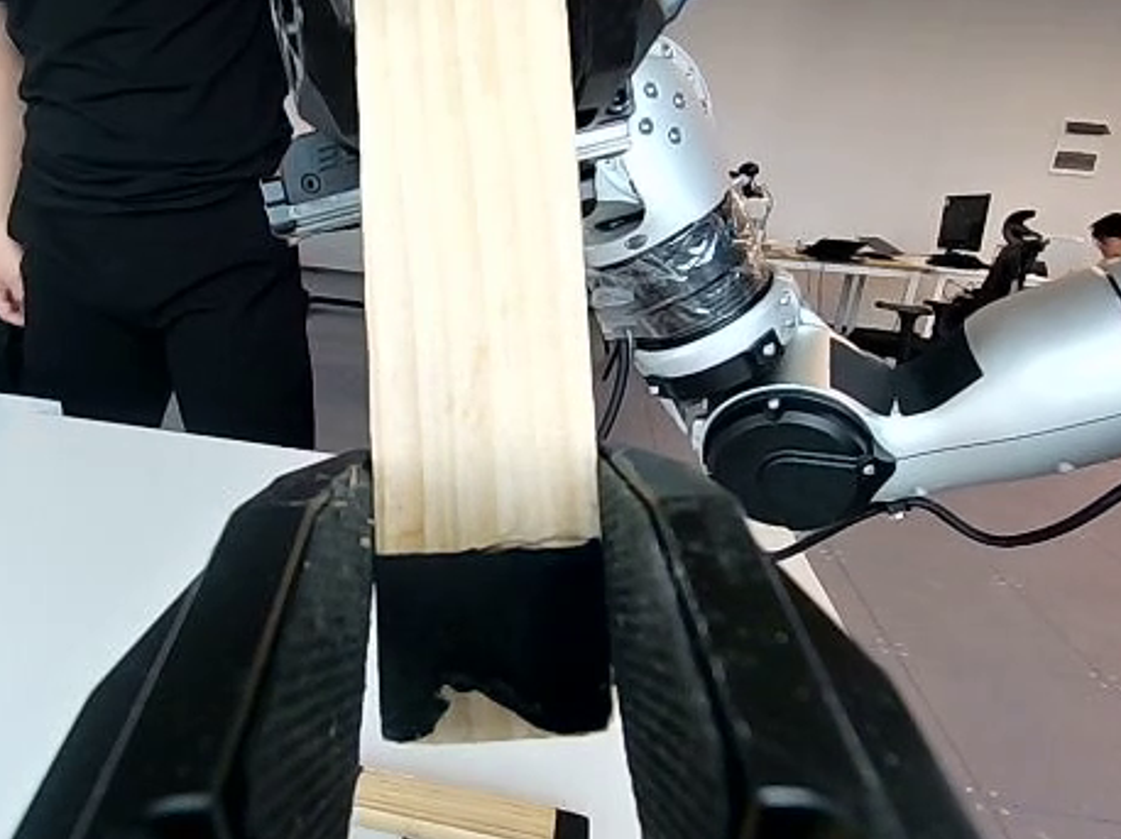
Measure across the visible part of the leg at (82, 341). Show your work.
Real size ≈ 17.4 cm
Endpoints: (23, 340), (162, 344)
Size in pixels = sqrt((162 - 23)^2 + (344 - 340)^2) = 139 px
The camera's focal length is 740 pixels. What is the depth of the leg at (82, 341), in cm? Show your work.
Depth = focal length * real size / size in pixels = 740 * 17.4 / 139 = 92.6 cm
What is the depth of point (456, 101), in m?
0.10
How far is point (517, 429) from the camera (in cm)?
9.6
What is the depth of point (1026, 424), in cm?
28.9
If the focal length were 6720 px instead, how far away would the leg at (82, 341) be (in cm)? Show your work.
Depth = focal length * real size / size in pixels = 6720 * 17.4 / 139 = 841.2 cm
